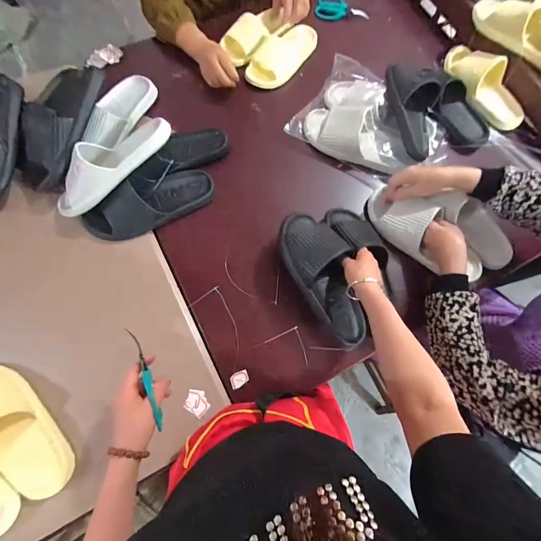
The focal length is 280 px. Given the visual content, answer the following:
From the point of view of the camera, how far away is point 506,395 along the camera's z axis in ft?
1.382

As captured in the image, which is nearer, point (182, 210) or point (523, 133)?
point (182, 210)

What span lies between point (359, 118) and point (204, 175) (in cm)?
37.0

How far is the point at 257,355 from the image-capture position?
0.549 m

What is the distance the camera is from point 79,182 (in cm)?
51.9

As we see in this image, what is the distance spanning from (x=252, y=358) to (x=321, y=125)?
569 millimetres

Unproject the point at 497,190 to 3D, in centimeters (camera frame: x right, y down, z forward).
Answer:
(43.4, -15.3, 53.4)

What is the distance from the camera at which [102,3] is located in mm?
1610

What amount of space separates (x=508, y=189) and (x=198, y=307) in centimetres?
63.2

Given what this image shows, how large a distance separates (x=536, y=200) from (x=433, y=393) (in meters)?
0.435

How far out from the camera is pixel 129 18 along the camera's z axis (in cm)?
161.6

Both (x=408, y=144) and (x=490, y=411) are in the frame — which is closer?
(x=490, y=411)

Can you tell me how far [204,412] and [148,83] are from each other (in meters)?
0.740

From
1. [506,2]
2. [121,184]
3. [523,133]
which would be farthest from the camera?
[523,133]

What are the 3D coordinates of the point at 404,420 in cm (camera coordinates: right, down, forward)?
(16.6, 18.6, 34.8)

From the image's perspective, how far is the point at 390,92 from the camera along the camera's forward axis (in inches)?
24.87

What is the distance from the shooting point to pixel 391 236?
2.002 feet

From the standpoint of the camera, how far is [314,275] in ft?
1.652

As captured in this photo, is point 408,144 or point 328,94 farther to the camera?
point 328,94

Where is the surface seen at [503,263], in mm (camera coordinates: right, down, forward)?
(501, -15, 602)

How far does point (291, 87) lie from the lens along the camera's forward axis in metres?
0.769

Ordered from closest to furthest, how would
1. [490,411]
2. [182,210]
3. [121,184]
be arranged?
[490,411], [121,184], [182,210]

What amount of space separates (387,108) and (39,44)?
6.343 ft
